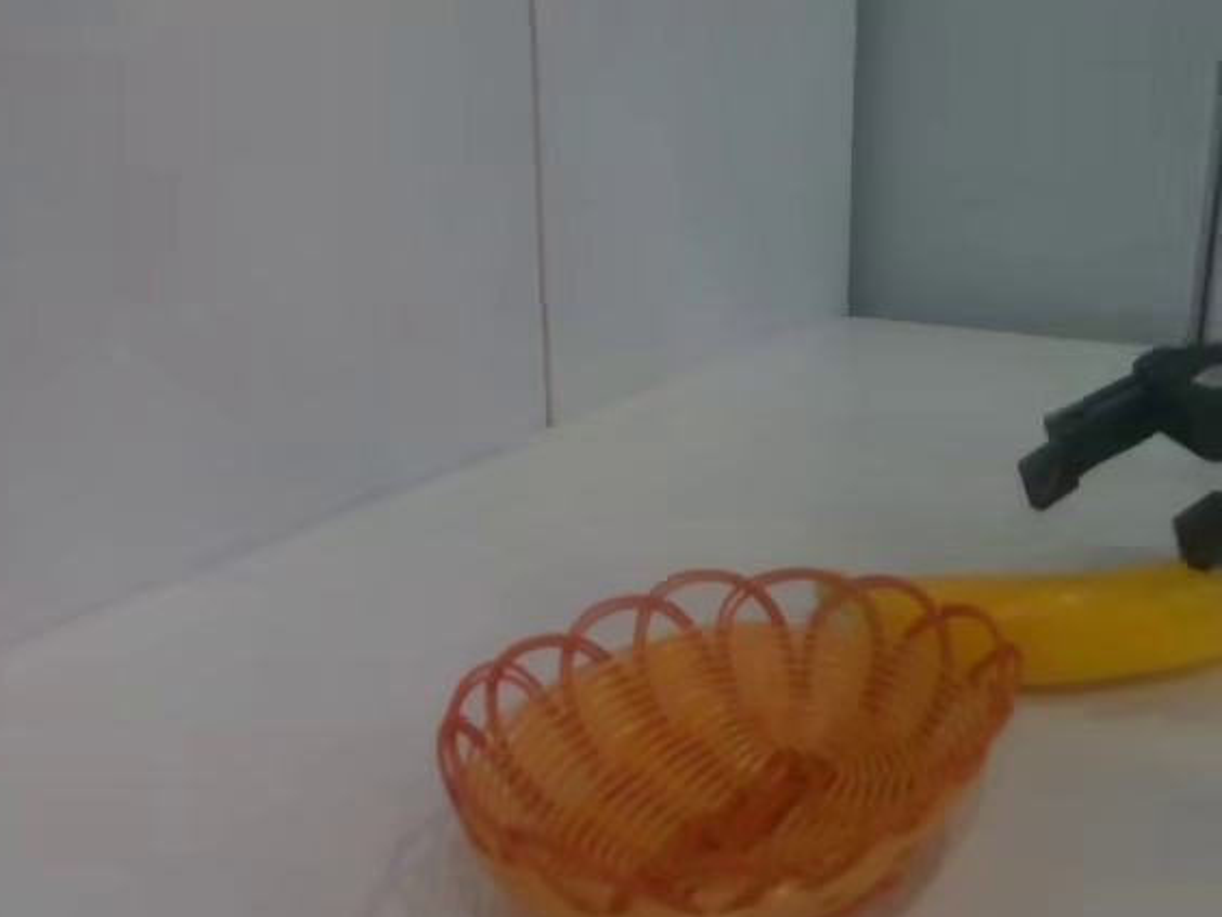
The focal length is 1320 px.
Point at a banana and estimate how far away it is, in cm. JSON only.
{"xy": [1080, 625], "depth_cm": 44.2}
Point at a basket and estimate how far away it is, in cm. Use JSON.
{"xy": [737, 755], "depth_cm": 38.8}
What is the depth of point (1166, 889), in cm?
34.3
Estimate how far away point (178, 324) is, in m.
0.544
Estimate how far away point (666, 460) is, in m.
0.694
